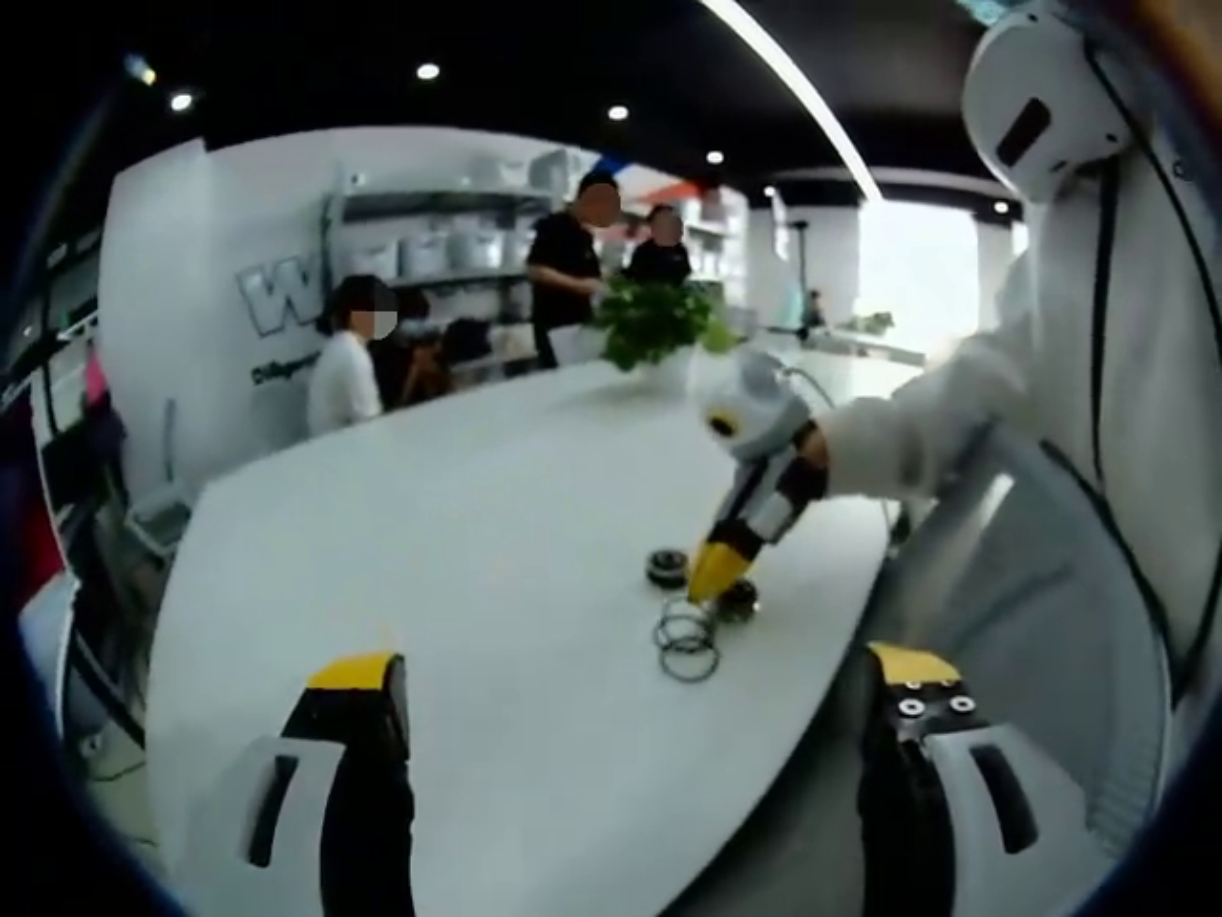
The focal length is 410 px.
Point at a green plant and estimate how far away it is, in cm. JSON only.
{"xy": [652, 319], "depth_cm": 88.0}
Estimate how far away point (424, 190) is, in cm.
161.8
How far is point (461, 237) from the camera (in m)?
1.894
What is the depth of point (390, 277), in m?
1.669
